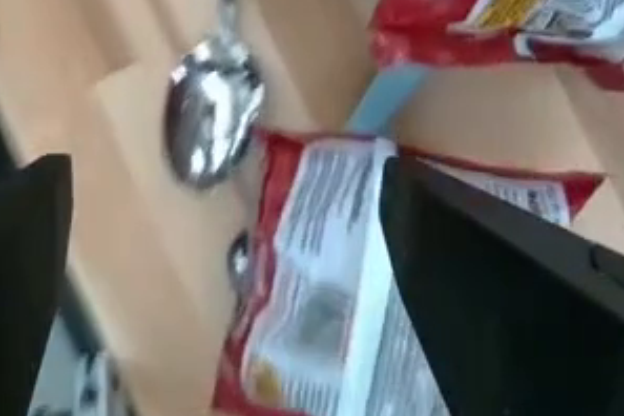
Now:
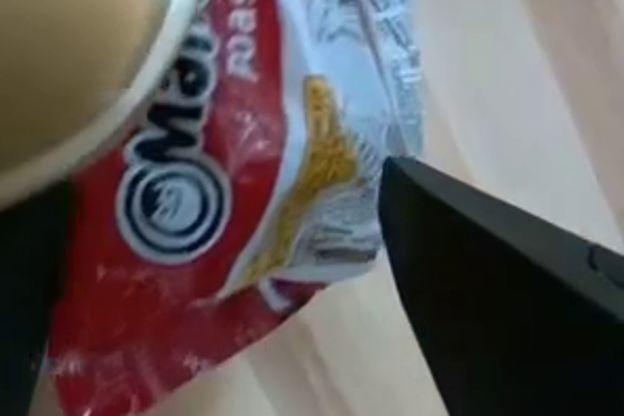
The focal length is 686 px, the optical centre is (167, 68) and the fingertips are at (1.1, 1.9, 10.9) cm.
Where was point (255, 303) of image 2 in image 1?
[507, 44]
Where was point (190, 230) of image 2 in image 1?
out of view
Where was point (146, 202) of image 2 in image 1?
out of view
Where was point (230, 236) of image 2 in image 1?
out of view
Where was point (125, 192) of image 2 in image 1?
out of view
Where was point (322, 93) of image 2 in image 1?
out of view
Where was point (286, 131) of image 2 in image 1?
out of view
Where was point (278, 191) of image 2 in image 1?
out of view
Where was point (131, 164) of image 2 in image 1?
out of view
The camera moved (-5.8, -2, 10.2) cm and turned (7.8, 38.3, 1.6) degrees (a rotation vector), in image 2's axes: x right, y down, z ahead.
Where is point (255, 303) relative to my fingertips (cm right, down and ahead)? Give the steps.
In image 1: (507, 44)
Lens distortion: small
With the camera's turn undone = (507, 44) rotated by (-7.8, -38.3, -1.6) degrees = (22, 137)
Shift in x = 22 − 255 = -233 px
Pixels from centre = 22 − 167 = -145 px
Depth = (focal length × move right − pixels from centre × move ahead) / shift = (686 × (-5.8) − (-145) × 10.2) / (-233) = (-3978.8 − (-1479)) / (-233) = -2499.8 / (-233) = 10.7 cm
Right of the camera = (x − centre x) × depth / focal length = (255 − 167) × 10.7 / 686 = 1.4 cm
Down from the camera = (y − centre y) × depth / focal length = (303 − 68) × 10.7 / 686 = 3.7 cm
Offset = (right, down, depth) − fingertips = (1.4, 3.7, 10.7) − (1.1, 1.9, 10.9) = (0.3, 1.8, -0.2) cm
Between the fingers? maybe
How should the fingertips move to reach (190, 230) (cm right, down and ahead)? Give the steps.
In image 1: out of view, so can't triangulate
Depth by eye ≈ 9.6 cm
Right of the camera = (x − centre x) × depth / focal length = (190 − 167) × 9.6 / 686 = 0.3 cm
Down from the camera = (y − centre y) × depth / focal length = (230 − 68) × 9.6 / 686 = 2.3 cm
Offset = (right, down, depth) − fingertips = (0.3, 2.3, 9.6) − (1.1, 1.9, 10.9) = (-0.8, 0.4, -1.3) cm
Between the fingers? yes
